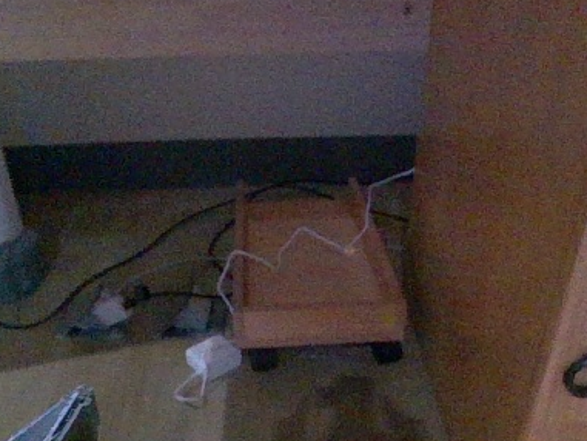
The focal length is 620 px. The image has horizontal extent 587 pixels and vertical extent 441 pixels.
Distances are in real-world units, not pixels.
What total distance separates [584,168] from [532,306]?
13.4cm

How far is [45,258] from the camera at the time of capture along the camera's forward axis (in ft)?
3.996

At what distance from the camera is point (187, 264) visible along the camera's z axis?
3.887 feet

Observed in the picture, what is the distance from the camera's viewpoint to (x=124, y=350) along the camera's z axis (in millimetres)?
965

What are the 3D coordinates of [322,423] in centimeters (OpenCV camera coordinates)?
(4.0, 28.0, 82.7)

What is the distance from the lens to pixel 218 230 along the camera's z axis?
1.310m

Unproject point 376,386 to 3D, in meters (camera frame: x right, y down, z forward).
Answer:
(0.123, 0.244, 0.887)

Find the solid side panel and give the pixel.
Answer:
[523,204]

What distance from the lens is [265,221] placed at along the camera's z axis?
1.167 metres

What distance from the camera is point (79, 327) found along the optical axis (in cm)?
100.8

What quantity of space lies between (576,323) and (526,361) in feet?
0.244

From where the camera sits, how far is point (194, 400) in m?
0.867

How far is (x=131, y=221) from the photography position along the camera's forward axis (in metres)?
1.353

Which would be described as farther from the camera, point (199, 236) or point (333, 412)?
point (199, 236)

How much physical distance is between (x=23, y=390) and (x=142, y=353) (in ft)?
0.591

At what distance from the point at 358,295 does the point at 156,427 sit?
0.361 m
